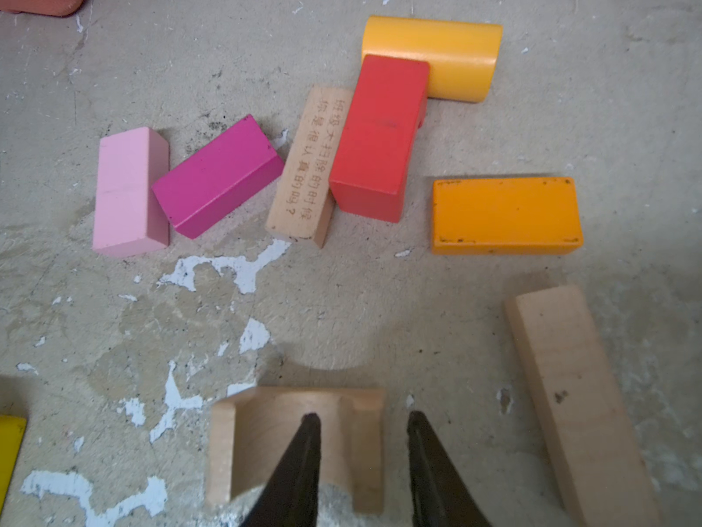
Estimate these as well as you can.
[request] Please report the distance between the lens and the plain wood arch at (255, 429). (in centimetres) Digits only.
[reply] 10.9
[request] Please report the distance between the lens and the surface at (492, 426). (in centimetres) Digits only.
[reply] 11.6
[request] Please report the distance between the lens and the surface at (9, 503). (in centimetres) Digits only.
[reply] 13.9
[request] Please report the distance between the lens and the surface at (387, 191). (in centimetres) Digits only.
[reply] 11.8
[request] Please report the distance between the lens and the surface at (462, 53). (in centimetres) Digits only.
[reply] 12.9
[request] Please report the distance between the lens and the surface at (446, 274). (in centimetres) Digits only.
[reply] 13.3
